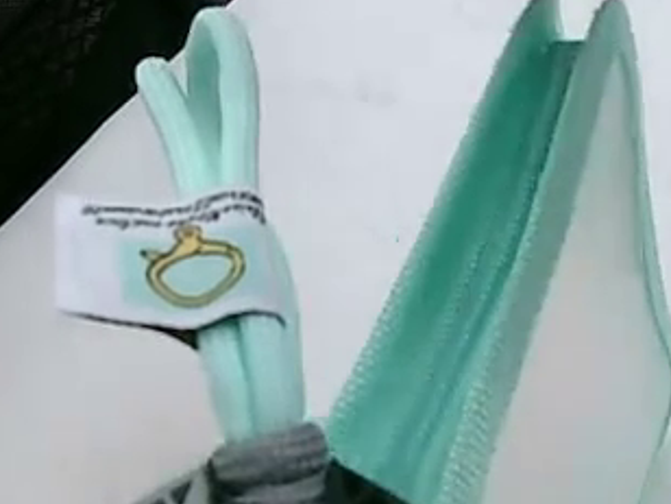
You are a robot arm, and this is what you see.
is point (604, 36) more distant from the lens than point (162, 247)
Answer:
Yes
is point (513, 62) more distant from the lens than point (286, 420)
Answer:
Yes
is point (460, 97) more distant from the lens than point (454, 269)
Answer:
Yes
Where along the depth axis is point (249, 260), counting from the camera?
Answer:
13.8 cm
